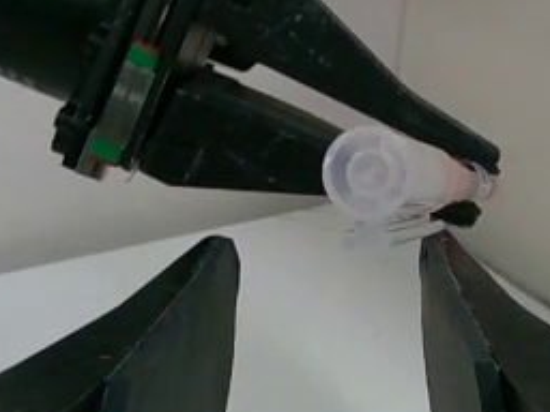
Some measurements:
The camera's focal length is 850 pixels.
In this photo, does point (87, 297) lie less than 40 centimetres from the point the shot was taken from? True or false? false
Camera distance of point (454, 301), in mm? 106 millimetres
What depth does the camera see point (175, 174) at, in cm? 20.2 centimetres
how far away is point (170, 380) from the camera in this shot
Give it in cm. 9.8 centimetres
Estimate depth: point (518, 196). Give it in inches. 30.8 inches
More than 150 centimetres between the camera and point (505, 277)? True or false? false
